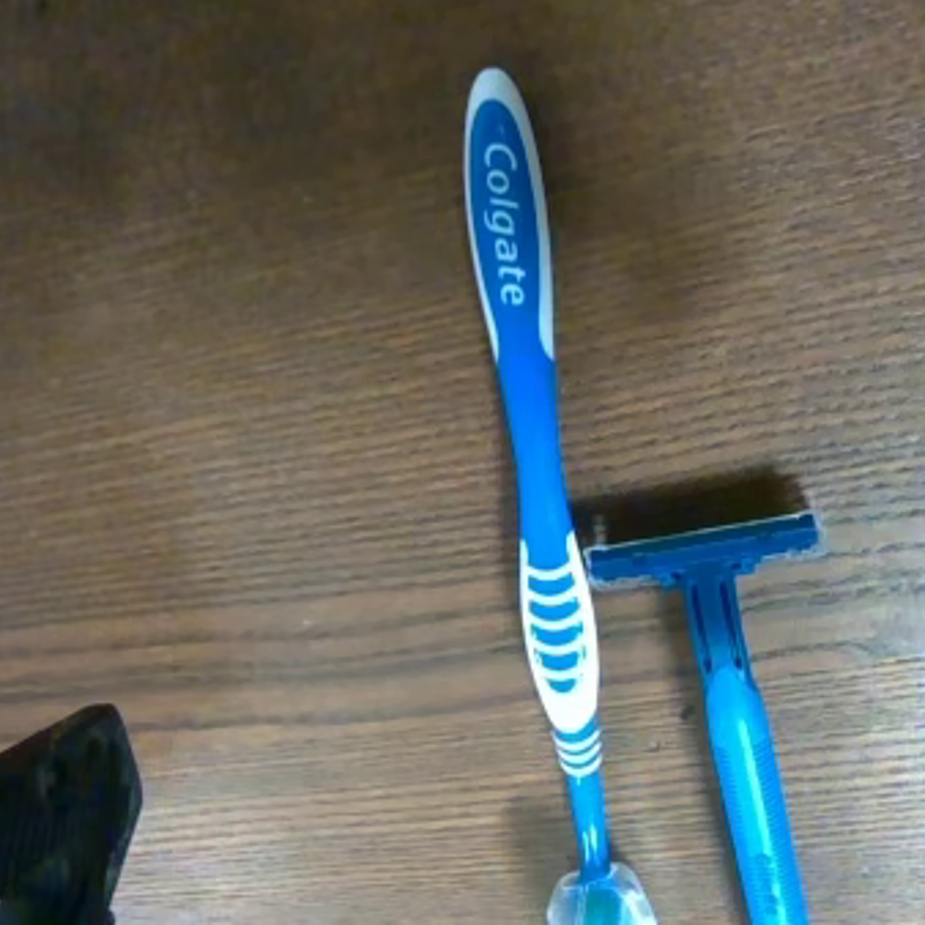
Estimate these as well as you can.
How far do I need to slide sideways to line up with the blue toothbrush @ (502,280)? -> Left by 1.0 centimetres.
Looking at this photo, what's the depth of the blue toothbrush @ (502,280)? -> Roughly 14.7 centimetres.
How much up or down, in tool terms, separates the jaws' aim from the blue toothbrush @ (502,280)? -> Up by 3.2 centimetres.
